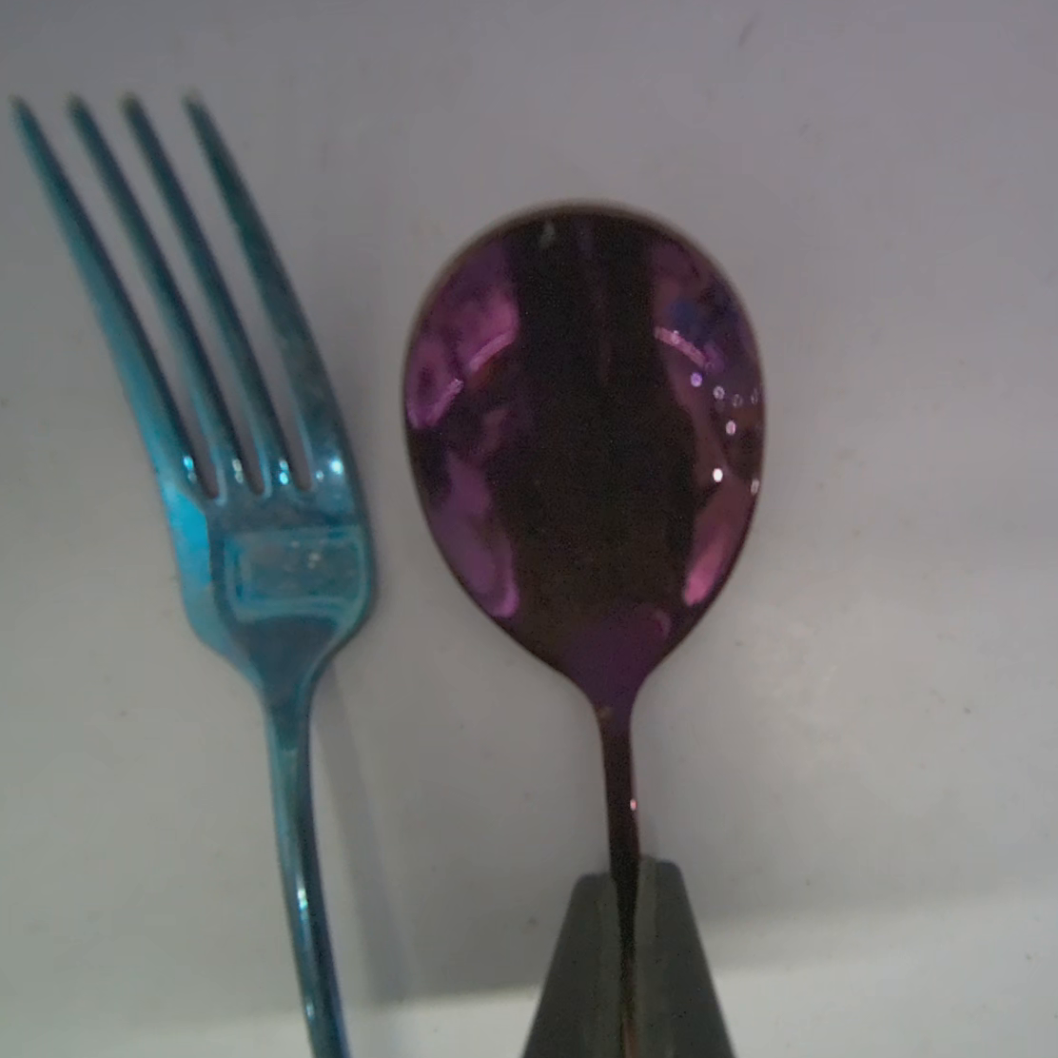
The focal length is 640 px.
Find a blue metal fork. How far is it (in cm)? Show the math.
Pixel: (276, 558)
Edges: (183, 601), (369, 543)
Size in pixels = √((369 − 183)² + (601 − 543)²) = 195 px
Physical size ≈ 2.2 cm
Depth = focal length × physical size ÷ size in pixels = 640 × 2.2 ÷ 195 = 7.2 cm
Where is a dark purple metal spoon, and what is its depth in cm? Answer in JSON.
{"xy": [580, 355], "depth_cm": 7.3}
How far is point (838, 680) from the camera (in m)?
0.086
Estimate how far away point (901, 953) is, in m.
0.098
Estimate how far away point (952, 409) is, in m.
0.078
